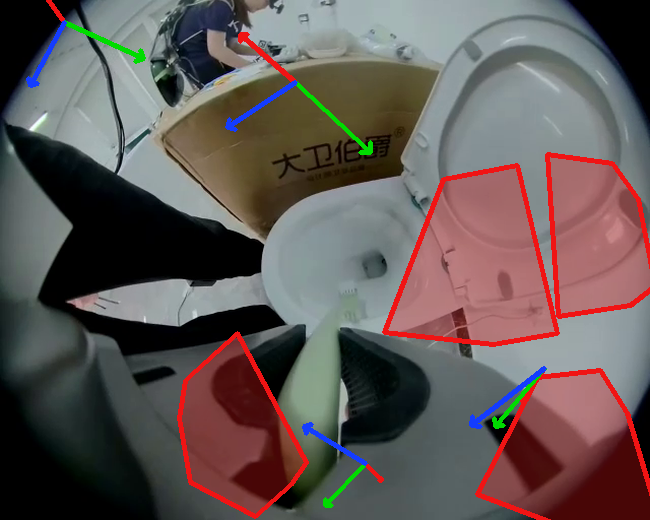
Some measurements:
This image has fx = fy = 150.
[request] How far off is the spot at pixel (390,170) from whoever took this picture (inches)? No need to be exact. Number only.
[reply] 18
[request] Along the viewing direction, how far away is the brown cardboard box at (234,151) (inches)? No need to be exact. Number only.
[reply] 12
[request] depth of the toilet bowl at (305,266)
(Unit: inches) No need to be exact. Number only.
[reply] 16
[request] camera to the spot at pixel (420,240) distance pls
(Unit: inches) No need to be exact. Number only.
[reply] 13
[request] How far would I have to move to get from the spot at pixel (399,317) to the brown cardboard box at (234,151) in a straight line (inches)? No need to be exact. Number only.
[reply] 21
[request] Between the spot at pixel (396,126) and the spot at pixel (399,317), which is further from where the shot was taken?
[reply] spot at pixel (396,126)
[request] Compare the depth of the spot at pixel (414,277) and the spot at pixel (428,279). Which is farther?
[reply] spot at pixel (414,277)
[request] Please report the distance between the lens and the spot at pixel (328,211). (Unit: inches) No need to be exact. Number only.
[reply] 16
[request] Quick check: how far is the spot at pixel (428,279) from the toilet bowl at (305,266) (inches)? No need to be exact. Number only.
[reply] 12
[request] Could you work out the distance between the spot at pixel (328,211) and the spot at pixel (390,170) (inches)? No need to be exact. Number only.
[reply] 11
